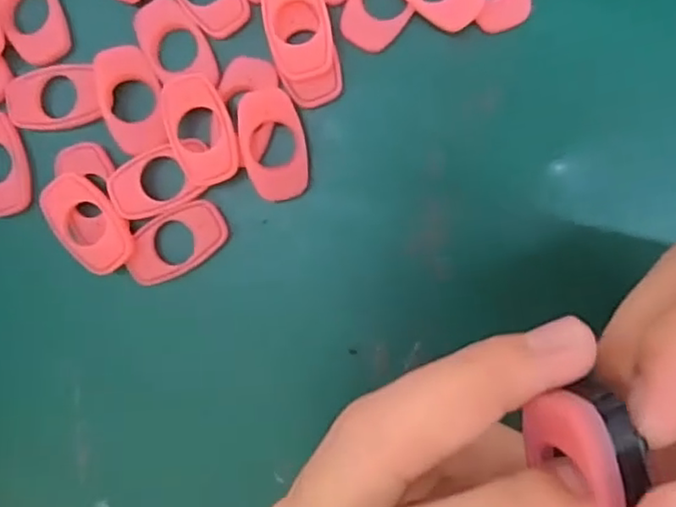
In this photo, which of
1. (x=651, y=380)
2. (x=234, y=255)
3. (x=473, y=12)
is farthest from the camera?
(x=234, y=255)

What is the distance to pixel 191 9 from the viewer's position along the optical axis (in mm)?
192

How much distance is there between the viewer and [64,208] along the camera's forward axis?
0.644 feet

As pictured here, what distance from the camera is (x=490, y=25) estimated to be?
187mm

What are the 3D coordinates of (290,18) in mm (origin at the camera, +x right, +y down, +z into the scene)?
(-14, -68, 188)

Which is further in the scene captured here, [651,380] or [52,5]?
[52,5]

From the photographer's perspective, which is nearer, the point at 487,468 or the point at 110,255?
the point at 487,468

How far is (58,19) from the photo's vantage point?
0.653 ft

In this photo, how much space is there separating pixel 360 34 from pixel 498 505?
13.2cm

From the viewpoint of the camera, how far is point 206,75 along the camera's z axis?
0.632ft

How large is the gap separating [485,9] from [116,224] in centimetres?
12.5

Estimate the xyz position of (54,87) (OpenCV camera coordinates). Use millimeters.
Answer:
(-88, -51, 202)

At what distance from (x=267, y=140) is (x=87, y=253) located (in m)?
0.063

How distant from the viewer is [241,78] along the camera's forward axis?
0.193m

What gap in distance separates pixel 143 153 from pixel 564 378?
134 mm

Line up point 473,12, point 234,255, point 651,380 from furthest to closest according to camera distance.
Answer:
point 234,255
point 473,12
point 651,380

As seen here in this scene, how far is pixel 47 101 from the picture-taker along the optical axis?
201 millimetres

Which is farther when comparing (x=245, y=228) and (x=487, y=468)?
(x=245, y=228)

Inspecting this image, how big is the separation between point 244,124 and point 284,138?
15 millimetres

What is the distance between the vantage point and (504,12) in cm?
18.6

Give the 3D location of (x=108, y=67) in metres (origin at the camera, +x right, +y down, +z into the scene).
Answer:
(-0.068, -0.055, 0.192)

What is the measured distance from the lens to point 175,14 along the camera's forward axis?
193 mm

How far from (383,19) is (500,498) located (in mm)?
133
